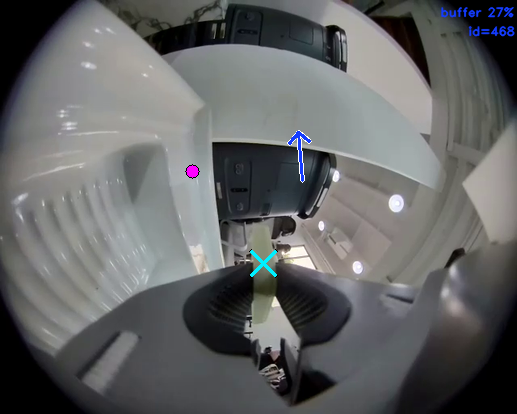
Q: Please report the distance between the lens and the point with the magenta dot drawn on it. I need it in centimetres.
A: 18.4 centimeters
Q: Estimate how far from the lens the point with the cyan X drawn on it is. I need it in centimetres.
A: 10.7 centimeters
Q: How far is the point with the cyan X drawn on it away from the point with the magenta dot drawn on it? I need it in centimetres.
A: 17.8 centimeters
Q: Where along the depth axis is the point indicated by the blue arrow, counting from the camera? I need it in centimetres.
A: 22.5 centimeters
